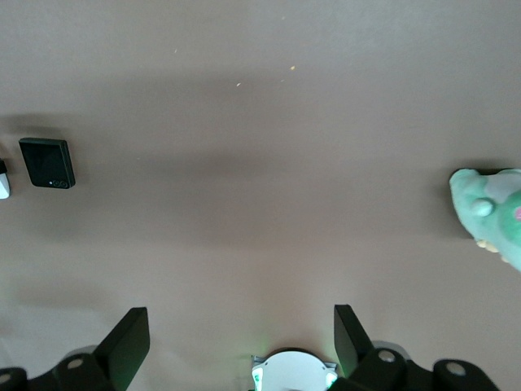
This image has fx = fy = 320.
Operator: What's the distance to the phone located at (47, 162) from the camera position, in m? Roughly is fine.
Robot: From where the picture was taken, the phone located at (47, 162) is about 0.52 m away.
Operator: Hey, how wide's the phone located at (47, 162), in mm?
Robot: The width of the phone located at (47, 162) is 76 mm.
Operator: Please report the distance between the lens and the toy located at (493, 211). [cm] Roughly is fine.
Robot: The toy located at (493, 211) lies at roughly 40 cm from the camera.
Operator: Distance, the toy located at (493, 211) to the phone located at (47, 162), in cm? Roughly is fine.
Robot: The actual distance between the toy located at (493, 211) and the phone located at (47, 162) is close to 67 cm.
